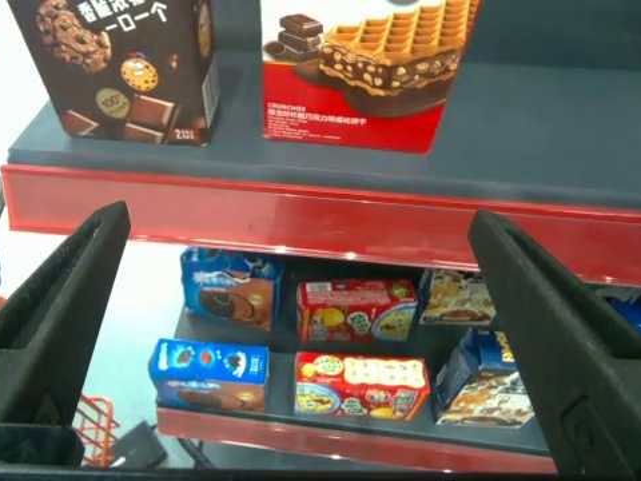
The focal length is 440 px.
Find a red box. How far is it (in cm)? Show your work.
Location: (361, 386)
Edges: (297, 383), (429, 390)
Span in the image = √((429 − 297)² + (390 − 383)²) = 132 px
Actual span ≈ 14.2 cm
Depth = focal length × actual span ÷ span in the image = 440 × 14.2 ÷ 132 = 47.3 cm
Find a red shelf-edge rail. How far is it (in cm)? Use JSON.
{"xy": [625, 247], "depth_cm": 22.1}
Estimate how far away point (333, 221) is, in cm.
23.3
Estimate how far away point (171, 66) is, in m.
0.22
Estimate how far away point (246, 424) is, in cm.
52.5
